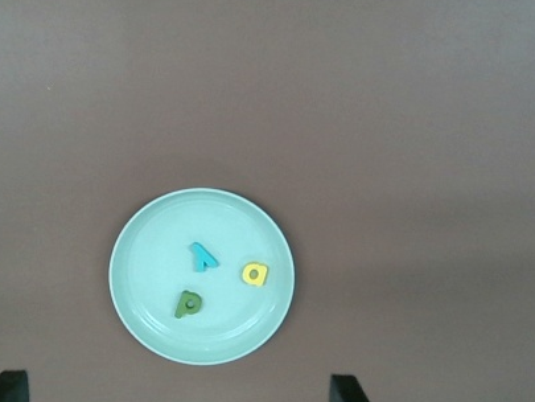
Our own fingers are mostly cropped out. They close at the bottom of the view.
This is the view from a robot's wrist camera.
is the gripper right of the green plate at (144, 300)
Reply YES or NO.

YES.

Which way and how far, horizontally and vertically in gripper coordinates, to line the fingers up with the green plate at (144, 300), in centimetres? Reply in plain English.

Aligning the claw with the green plate at (144, 300) in the gripper's own frame takes 6.7 centimetres left and 10.1 centimetres down.

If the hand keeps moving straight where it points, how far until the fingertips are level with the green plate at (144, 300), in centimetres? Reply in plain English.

In the pointing direction, the distance still to close between the jaws and the green plate at (144, 300) is 40.0 centimetres.

